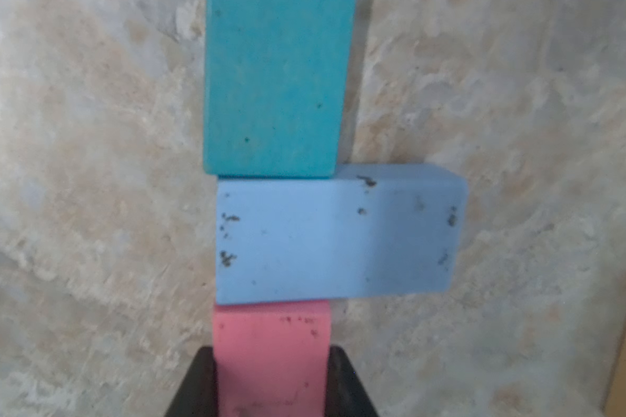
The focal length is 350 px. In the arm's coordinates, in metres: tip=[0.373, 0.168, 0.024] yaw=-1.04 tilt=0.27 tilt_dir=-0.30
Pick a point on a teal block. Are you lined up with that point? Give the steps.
Teal block: pixel (278, 14)
Where the gripper would land: (277, 367)
Gap right in the picture ≈ -0.001 m
Gap up in the picture ≈ 0.083 m
Picture right, in the arm's axes = (cos(yaw), sin(yaw)) = (cos(-1.04), sin(-1.04)) = (0.506, -0.862)
Picture up, in the arm's axes = (-sin(yaw), cos(yaw)) = (0.862, 0.506)
Move = gap right · picture right + gap up · picture up = -0.001 · (0.506, -0.862) + 0.083 · (0.862, 0.506) = (0.071, 0.043) m
Target = tip + move = (0.373, 0.168) + (0.071, 0.043) = (0.444, 0.211) m
Distance to move = √(0.071² + 0.043²) = 0.083 m
Lined up (within 0.02 m)? 0.083 ≥ 0.02, so no
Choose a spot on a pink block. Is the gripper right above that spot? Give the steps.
Pink block: pixel (270, 375)
Where the gripper would land: (277, 367)
Gap right in the picture ≈ -0.003 m
Gap up in the picture ≈ 0.004 m
Picture right, in the arm's axes = (cos(yaw), sin(yaw)) = (cos(-1.04), sin(-1.04)) = (0.506, -0.862)
Picture up, in the arm's axes = (-sin(yaw), cos(yaw)) = (0.862, 0.506)
Move = gap right · picture right + gap up · picture up = -0.003 · (0.506, -0.862) + 0.004 · (0.862, 0.506) = (0.002, 0.005) m
Target = tip + move = (0.373, 0.168) + (0.002, 0.005) = (0.375, 0.173) m
Distance to move = √(0.002² + 0.005²) = 0.005 m
Lined up (within 0.02 m)? 0.005 < 0.02, so yes
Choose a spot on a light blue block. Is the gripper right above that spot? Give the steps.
Light blue block: pixel (339, 233)
Where the gripper would land: (277, 367)
Gap right in the picture ≈ 0.014 m
Gap up in the picture ≈ 0.038 m
Picture right, in the arm's axes = (cos(yaw), sin(yaw)) = (cos(-1.04), sin(-1.04)) = (0.506, -0.862)
Picture up, in the arm's axes = (-sin(yaw), cos(yaw)) = (0.862, 0.506)
Move = gap right · picture right + gap up · picture up = 0.014 · (0.506, -0.862) + 0.038 · (0.862, 0.506) = (0.040, 0.007) m
Target = tip + move = (0.373, 0.168) + (0.040, 0.007) = (0.413, 0.175) m
Distance to move = √(0.040² + 0.007²) = 0.041 m
Lined up (within 0.02 m)? 0.041 ≥ 0.02, so no
